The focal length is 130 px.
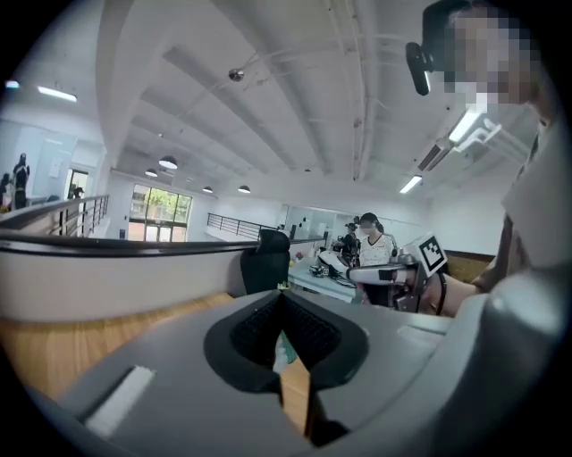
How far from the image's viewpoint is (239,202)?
677.5 cm

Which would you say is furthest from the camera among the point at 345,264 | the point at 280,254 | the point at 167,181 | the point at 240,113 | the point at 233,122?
the point at 167,181

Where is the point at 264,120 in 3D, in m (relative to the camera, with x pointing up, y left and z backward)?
(2.877, 0.486, -3.100)

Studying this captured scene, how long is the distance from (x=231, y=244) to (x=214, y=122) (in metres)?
4.324

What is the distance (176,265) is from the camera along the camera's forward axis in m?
0.503

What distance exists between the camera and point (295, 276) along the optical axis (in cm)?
125.2

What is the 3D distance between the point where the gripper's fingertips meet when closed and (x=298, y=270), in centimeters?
137.7

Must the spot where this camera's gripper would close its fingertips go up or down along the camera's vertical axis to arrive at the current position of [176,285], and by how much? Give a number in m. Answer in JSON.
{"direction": "down", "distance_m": 0.220}

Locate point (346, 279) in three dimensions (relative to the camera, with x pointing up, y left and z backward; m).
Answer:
(-0.580, -0.695, -1.324)

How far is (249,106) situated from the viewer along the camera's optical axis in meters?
2.601

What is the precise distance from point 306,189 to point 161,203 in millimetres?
6769

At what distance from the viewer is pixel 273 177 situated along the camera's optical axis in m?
6.180

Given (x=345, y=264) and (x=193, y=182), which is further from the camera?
(x=193, y=182)

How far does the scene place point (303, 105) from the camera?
227.5 centimetres

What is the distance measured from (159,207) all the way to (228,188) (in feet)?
11.988

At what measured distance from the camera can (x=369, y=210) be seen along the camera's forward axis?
4538mm

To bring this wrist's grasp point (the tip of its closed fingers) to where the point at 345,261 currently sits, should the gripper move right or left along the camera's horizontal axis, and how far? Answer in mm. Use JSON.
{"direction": "right", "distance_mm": 783}

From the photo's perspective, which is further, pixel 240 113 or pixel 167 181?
pixel 167 181

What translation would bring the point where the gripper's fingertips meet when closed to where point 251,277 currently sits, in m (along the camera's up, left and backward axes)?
(-0.273, 0.204, -0.715)

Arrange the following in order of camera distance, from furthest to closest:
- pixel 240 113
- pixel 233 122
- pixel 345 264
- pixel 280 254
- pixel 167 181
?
pixel 167 181 > pixel 233 122 > pixel 240 113 > pixel 345 264 > pixel 280 254

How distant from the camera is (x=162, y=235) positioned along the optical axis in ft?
17.637

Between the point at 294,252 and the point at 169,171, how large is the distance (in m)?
6.807

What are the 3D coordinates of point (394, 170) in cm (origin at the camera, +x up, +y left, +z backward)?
(176.4, -350.1, -330.1)

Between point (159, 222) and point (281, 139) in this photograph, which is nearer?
point (281, 139)

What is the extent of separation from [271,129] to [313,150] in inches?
54.39

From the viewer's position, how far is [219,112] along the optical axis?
273.8 centimetres

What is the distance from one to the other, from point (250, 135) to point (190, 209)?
4871 millimetres
